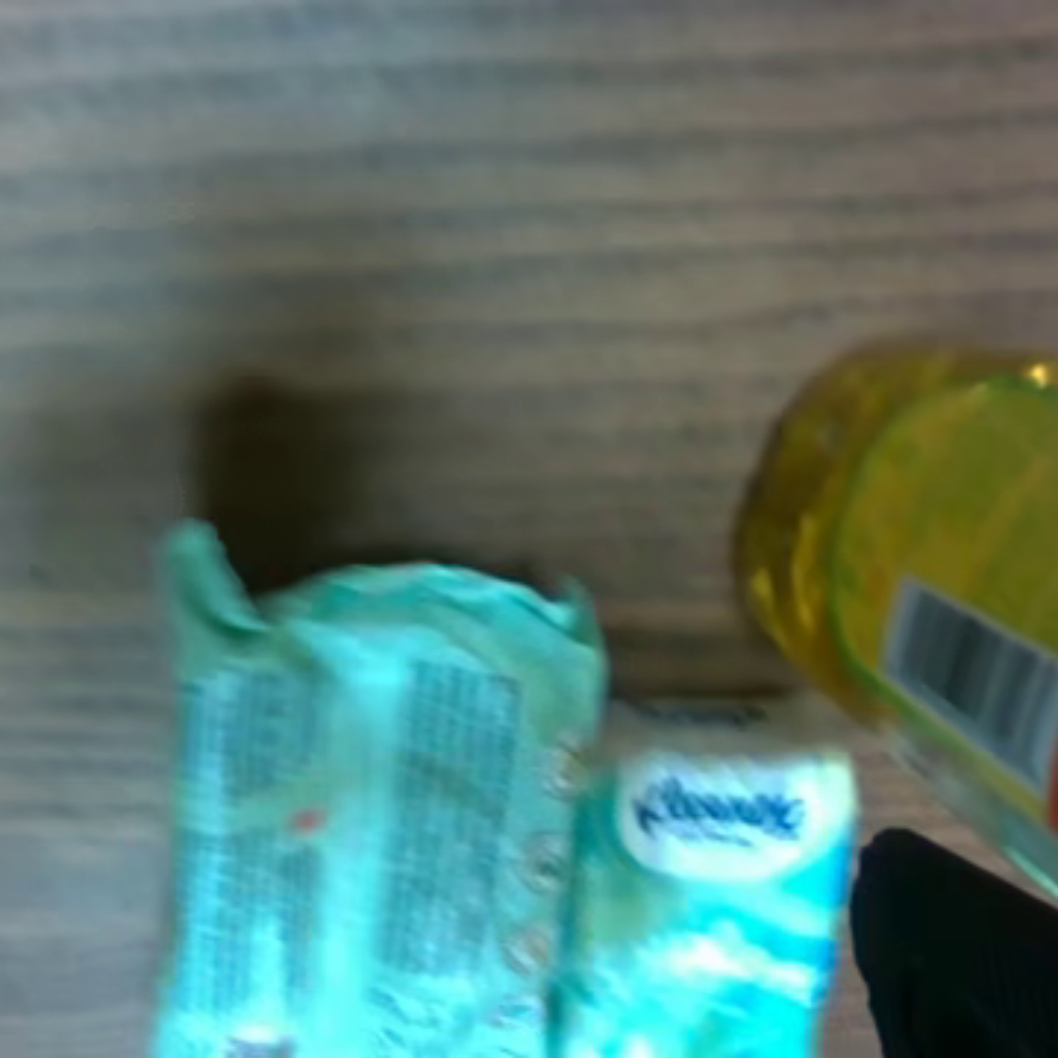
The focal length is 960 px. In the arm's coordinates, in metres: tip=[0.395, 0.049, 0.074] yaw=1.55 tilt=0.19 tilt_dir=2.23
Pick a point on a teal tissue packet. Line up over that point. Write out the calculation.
Teal tissue packet: at (395, 689)
Going straight down, the gripper lands at: (349, 667)
Offset right in the picture: about 0.007 m
Offset up in the picture: about -0.005 m
Picture right, in the arm's axes = (cos(yaw), sin(yaw)) = (cos(1.55), sin(1.55)) = (0.021, 1.000)
Picture up, in the arm's axes = (-sin(yaw), cos(yaw)) = (-1.000, 0.021)
Move = offset right * picture right + offset up * picture up = 0.007 * (0.021, 1.000) + (-0.005) * (-1.000, 0.021) = (0.005, 0.007) m
New position = tip + move = (0.395, 0.049) + (0.005, 0.007) = (0.400, 0.056) m
Length of the move = sqrt(0.005^2 + 0.007^2) = 0.009 m
Lined up before moving (within 0.02 m)? 0.009 < 0.02, so yes
